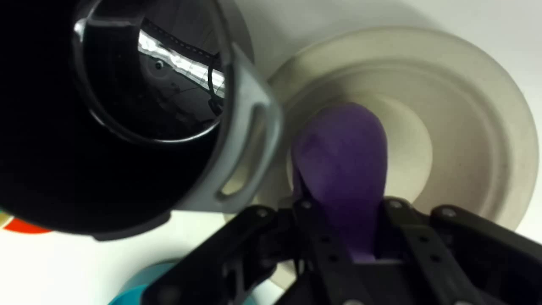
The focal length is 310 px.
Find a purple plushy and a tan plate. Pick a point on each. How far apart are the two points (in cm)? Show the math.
Purple plushy: pixel (343, 148), depth ≈ 13.5 cm
Tan plate: pixel (479, 101), depth ≈ 14.9 cm
Difference across the image ≈ 7.1 cm
Depth difference = 14.9 − 13.5 = 1.4 cm
Total distance = √(difference across the image² + depth difference²) = √(7.1² + 1.4²) = 7.2 cm
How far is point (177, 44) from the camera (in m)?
0.17
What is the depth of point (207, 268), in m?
0.09
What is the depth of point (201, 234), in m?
0.21
